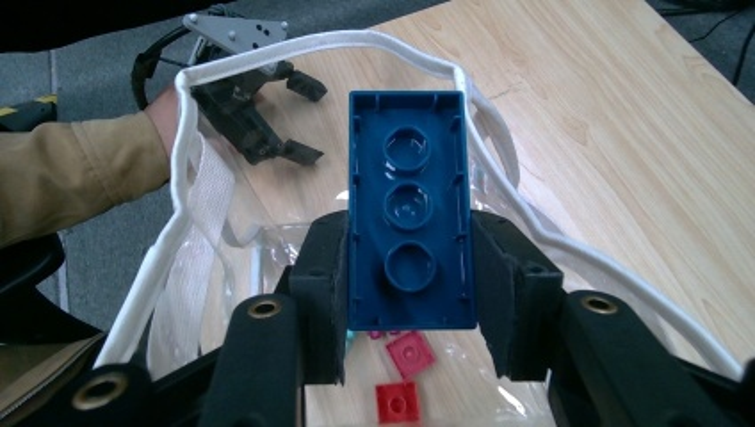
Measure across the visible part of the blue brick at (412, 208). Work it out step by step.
Actual span ~ 6.8 cm
Opposite edges: (412, 91), (412, 330)
Span in the image = 330 - 91 = 239 px
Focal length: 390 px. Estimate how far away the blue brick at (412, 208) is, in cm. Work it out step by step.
Depth = focal length * actual span / span in the image = 390 * 6.8 / 239 = 11.1 cm
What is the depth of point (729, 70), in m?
1.21
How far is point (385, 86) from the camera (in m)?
0.44
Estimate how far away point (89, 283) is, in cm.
104.4
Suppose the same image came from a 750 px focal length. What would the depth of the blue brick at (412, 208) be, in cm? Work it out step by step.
Depth = focal length * actual span / span in the image = 750 * 6.8 / 239 = 21.3 cm
